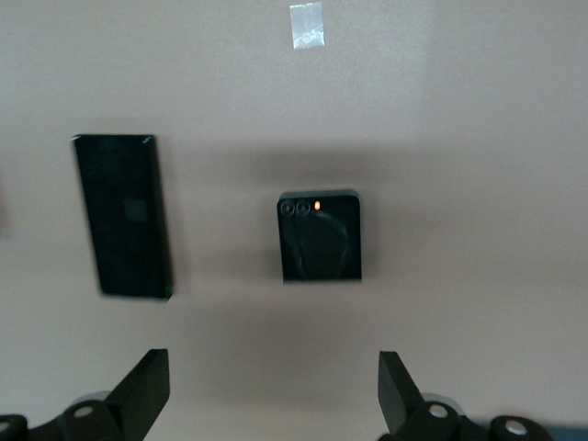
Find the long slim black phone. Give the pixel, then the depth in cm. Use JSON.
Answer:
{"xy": [124, 215], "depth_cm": 32.3}

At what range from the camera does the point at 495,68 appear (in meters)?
0.266

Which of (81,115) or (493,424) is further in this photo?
(81,115)

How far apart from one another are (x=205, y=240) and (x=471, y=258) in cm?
24.5

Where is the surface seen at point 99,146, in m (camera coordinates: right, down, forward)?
(-0.169, -0.067, 0.304)

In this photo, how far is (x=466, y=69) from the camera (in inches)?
10.56

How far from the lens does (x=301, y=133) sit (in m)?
0.294

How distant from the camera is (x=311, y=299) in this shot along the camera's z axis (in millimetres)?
347

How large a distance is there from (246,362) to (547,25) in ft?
1.293

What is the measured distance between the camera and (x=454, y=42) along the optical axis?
263 mm

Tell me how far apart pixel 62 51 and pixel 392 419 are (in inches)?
13.66

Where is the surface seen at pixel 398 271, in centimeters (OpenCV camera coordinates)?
(9.4, 4.4, 33.0)

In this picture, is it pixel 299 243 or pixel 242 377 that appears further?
pixel 242 377

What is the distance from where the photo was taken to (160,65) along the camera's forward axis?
0.285 metres

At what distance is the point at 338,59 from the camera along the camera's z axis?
10.74 inches

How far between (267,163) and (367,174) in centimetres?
8.5

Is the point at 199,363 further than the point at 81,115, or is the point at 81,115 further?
the point at 199,363

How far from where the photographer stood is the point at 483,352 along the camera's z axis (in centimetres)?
35.2
